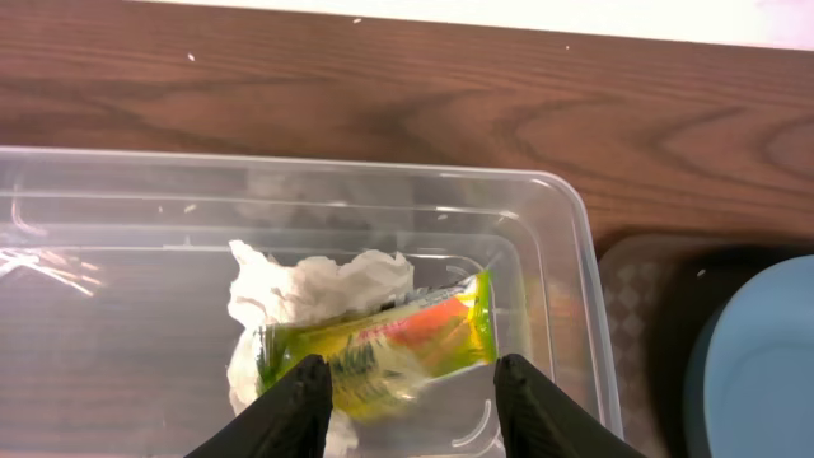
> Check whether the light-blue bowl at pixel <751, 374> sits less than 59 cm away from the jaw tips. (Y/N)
Y
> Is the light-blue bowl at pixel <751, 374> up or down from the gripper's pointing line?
down
